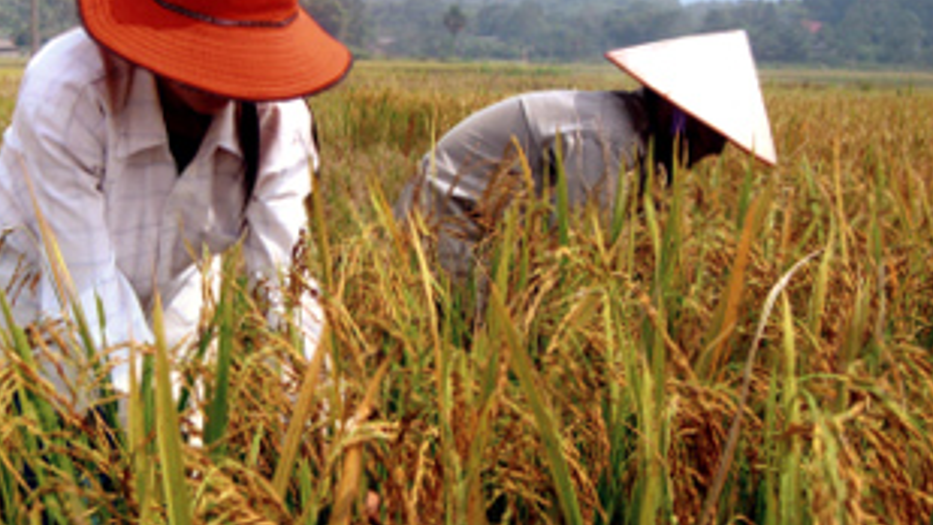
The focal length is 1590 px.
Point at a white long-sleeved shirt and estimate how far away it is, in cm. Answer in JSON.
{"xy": [137, 206], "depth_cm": 242.5}
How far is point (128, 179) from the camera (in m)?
2.384
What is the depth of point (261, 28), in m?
2.187
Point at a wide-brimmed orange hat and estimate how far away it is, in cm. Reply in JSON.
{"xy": [215, 4], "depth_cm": 216.7}
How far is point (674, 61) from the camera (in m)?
2.965
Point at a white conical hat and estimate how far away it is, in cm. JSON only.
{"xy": [708, 85], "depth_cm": 293.0}
